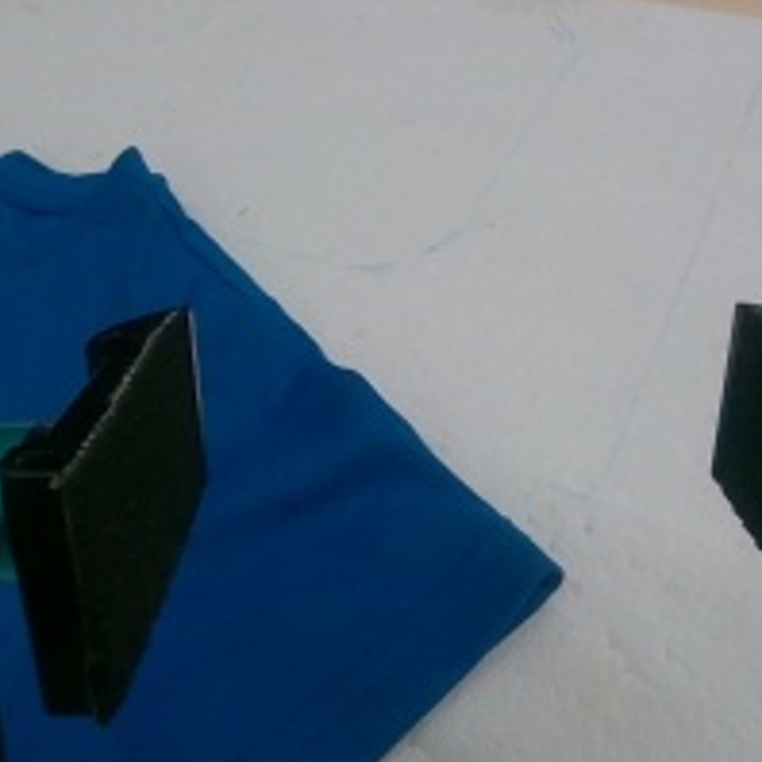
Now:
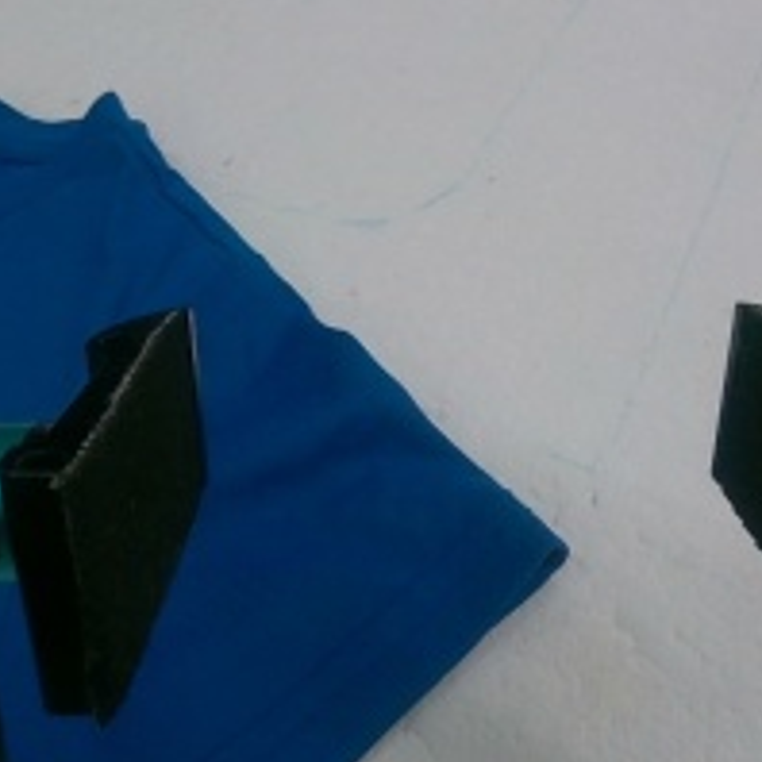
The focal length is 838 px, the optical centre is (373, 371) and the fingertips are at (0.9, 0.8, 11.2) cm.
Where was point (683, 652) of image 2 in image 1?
[673, 669]
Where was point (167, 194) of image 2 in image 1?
[186, 242]
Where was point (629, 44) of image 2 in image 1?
[620, 96]
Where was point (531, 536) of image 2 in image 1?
[529, 561]
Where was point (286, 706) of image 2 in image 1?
[296, 723]
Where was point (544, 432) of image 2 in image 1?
[541, 464]
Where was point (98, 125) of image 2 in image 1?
[121, 178]
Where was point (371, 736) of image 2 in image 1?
[378, 751]
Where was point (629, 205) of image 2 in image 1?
[621, 248]
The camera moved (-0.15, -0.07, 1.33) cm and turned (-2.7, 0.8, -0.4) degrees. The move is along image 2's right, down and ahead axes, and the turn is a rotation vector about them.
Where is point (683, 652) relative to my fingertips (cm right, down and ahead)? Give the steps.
In image 1: (673, 669)
Lens distortion: small
Corrected for the turn = (673, 669) rotated by (2.7, -0.8, 0.4) degrees = (653, 626)
Shift in x = 653 - 683 = -30 px
Pixels from centre = 653 - 373 = 280 px
Depth = (focal length * move right - pixels from centre * move ahead) / shift = (838 * (-0.15) - 280 * 1.33) / (-30) = (-125.7 - 372.4) / (-30) = -498.1 / (-30) = 16.6 cm
Right of the camera = (x - centre x) * depth / focal length = (683 - 373) * 16.6 / 838 = 6.1 cm
Down from the camera = (y - centre y) * depth / focal length = (652 - 371) * 16.6 / 838 = 5.6 cm
From the fingertips = (right, down, depth) - fingertips = (6.1, 5.6, 16.6) - (0.9, 0.8, 11.2) = (5.2, 4.8, 5.4) cm
If I closed now, would that point be between the fingertips? no
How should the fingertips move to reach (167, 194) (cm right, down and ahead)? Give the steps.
In image 1: (186, 242)
Lens distortion: small
Corrected for the turn = (186, 242) rotated by (2.7, -0.8, 0.4) degrees = (173, 199)
Shift in x = 173 - 167 = 6 px, too small to triangulate
Depth by eye ~ 25.7 cm
Right of the camera = (x - centre x) * depth / focal length = (167 - 373) * 25.7 / 838 = -6.3 cm
Down from the camera = (y - centre y) * depth / focal length = (194 - 371) * 25.7 / 838 = -5.4 cm
From the fingertips = (right, down, depth) - fingertips = (-6.3, -5.4, 25.7) - (0.9, 0.8, 11.2) = (-7.2, -6.2, 14.5) cm
If I closed now, would that point be between the fingertips? no
